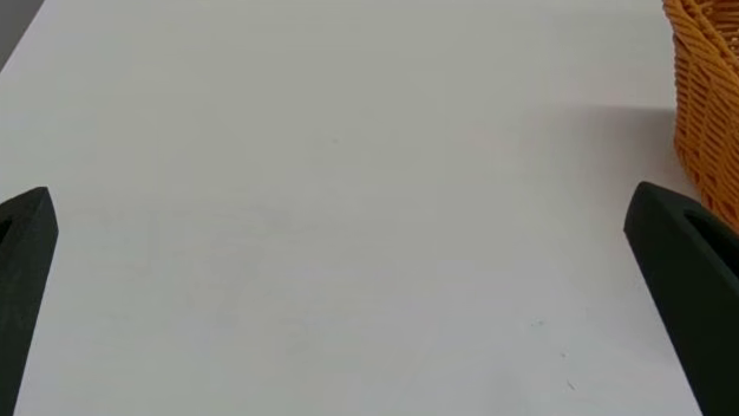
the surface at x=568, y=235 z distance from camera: 0.423m
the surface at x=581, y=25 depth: 0.595m
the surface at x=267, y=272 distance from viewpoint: 0.376m
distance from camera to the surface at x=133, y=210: 0.395m
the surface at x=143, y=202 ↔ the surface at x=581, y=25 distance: 0.365m
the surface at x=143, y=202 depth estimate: 0.400m
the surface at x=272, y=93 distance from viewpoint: 0.486m
